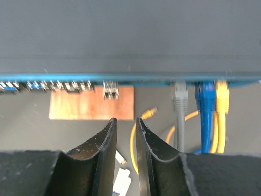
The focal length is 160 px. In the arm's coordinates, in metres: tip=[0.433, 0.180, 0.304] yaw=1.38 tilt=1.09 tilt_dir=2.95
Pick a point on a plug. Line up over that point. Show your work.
Plug: pixel (110, 90)
Spot straight below the gripper: (125, 130)
Gap right in the image ≈ -0.016 m
Gap up in the image ≈ 0.029 m
Image right, in the arm's axes = (cos(yaw), sin(yaw)) = (cos(1.38), sin(1.38)) = (0.190, 0.982)
Image up, in the arm's axes = (-sin(yaw), cos(yaw)) = (-0.982, 0.190)
Move = gap right × image right + gap up × image up = -0.016 × (0.190, 0.982) + 0.029 × (-0.982, 0.190) = (-0.032, -0.010) m
Goal = tip + move = (0.433, 0.180) + (-0.032, -0.010) = (0.401, 0.170) m
Length of the move = √((-0.032)² + (-0.010)²) = 0.034 m
Lined up before moving (within 0.02 m)? 0.034 ≥ 0.02, so no
